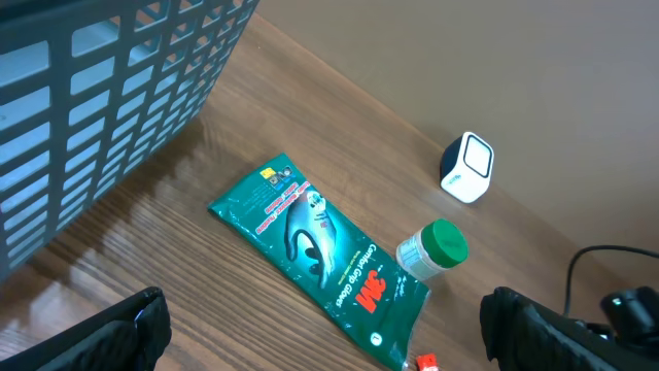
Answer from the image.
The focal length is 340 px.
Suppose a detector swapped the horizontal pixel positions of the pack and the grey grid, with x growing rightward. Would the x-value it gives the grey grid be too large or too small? too large
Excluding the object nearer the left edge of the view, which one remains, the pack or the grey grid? the pack
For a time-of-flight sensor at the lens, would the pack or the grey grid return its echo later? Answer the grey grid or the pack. the pack
